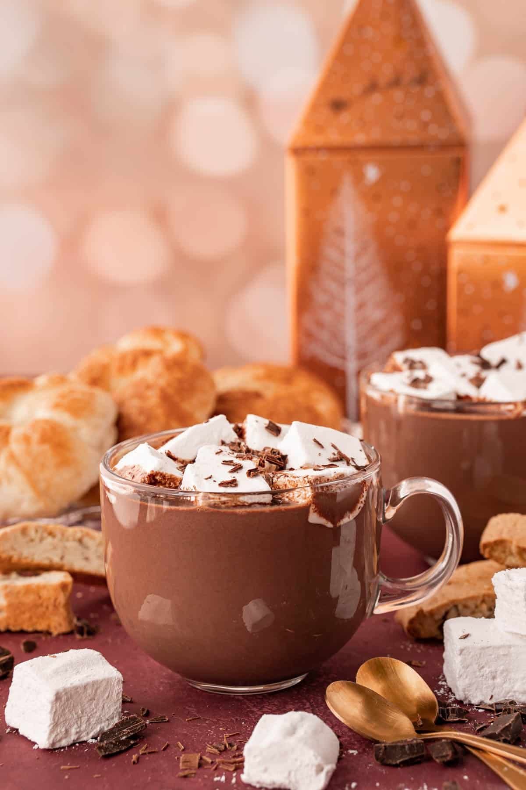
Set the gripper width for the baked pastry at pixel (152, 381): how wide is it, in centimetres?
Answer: 7.1
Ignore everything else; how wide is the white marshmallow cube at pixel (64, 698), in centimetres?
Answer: 4.0
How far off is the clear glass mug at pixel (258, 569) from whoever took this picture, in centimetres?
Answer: 45.6
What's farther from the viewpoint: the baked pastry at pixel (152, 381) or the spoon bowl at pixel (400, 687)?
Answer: baked pastry
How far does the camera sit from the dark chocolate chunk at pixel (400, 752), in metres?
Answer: 0.437
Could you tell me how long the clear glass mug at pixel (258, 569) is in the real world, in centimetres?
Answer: 12.2
